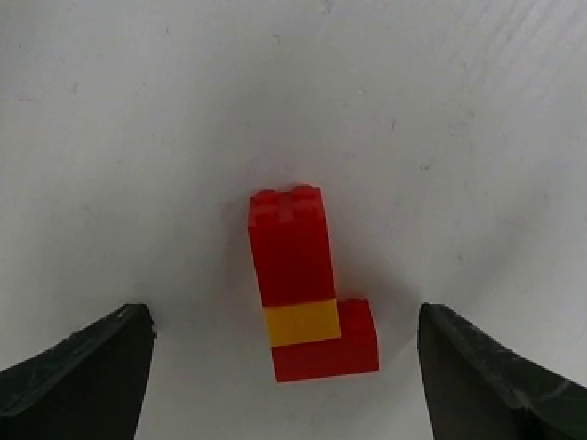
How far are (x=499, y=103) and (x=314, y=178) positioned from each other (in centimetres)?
4.2

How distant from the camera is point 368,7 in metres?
0.123

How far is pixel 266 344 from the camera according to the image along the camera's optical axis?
156 millimetres

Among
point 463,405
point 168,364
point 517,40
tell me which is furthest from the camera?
point 168,364

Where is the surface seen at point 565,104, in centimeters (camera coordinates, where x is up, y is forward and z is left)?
(2.4, 13.3, -5.8)

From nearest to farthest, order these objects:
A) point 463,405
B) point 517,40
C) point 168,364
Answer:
point 463,405, point 517,40, point 168,364

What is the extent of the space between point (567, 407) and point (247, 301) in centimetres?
8.4

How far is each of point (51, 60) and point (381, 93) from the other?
6.6 cm

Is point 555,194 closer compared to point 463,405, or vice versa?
point 463,405

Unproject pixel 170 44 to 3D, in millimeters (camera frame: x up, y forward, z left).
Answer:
(35, 125, 24)

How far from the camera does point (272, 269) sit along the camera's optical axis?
132mm

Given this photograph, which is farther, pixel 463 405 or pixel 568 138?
pixel 568 138

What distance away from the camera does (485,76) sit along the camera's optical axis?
13.0 cm

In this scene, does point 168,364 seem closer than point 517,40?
No

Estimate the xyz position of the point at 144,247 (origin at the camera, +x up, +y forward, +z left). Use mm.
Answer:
(-6, 144, 34)

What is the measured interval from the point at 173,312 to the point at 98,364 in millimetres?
39

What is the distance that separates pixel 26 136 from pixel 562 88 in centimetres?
11.3

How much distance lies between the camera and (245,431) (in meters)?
0.167

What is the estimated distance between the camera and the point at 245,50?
0.414 ft

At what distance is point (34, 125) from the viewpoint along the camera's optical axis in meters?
0.131

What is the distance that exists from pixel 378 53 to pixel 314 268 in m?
0.046

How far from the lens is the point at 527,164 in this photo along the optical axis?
138mm

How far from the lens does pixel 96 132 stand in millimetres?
132
